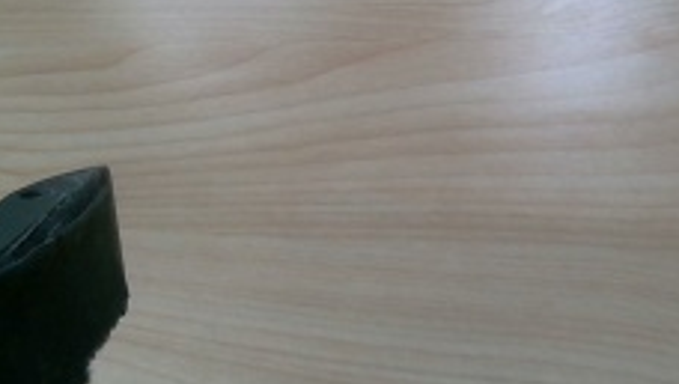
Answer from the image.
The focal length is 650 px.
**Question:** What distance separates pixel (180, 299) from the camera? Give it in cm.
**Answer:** 16.5 cm.

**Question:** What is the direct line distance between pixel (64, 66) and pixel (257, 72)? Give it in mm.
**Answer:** 80 mm.

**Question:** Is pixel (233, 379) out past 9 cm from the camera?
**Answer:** Yep.

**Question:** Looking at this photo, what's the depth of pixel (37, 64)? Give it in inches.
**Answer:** 10.0 in.

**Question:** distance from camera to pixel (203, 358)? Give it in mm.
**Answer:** 153 mm.

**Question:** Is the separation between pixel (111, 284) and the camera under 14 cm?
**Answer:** Yep.

